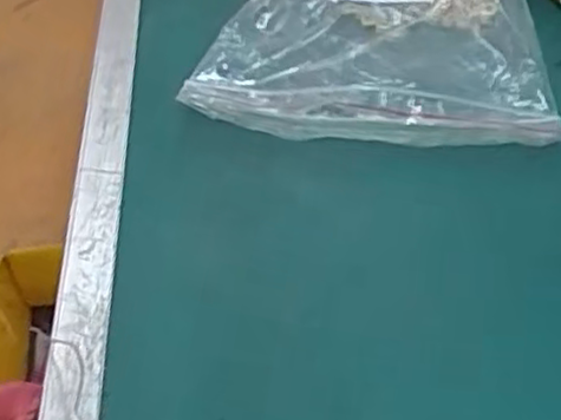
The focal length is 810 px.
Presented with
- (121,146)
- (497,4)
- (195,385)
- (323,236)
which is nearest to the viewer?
(195,385)

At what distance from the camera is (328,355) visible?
0.29m

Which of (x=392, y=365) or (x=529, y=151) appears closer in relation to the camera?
(x=392, y=365)

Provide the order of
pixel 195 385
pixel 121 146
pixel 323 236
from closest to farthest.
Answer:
1. pixel 195 385
2. pixel 323 236
3. pixel 121 146

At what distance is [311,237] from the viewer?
32.2cm

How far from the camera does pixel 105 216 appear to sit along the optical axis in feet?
1.08

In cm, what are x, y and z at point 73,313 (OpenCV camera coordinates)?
(-7.3, 3.6, 30.3)

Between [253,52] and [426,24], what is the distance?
0.09 metres

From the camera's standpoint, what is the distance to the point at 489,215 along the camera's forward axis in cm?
32.0

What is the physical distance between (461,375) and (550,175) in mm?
100

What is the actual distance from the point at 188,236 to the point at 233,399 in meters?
0.07

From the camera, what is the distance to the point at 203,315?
11.93 inches

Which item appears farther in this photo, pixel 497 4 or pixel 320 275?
pixel 497 4

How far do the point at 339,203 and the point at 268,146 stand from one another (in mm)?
43

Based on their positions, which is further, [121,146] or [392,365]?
[121,146]

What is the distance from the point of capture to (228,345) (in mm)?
295

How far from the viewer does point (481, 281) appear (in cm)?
30.4

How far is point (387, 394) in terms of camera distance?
0.28 meters

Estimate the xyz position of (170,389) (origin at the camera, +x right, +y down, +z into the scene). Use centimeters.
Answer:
(-3.6, 6.0, 28.4)

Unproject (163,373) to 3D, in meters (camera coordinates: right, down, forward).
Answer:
(-0.039, 0.055, 0.289)

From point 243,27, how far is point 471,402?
210 millimetres

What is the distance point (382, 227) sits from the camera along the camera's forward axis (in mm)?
322
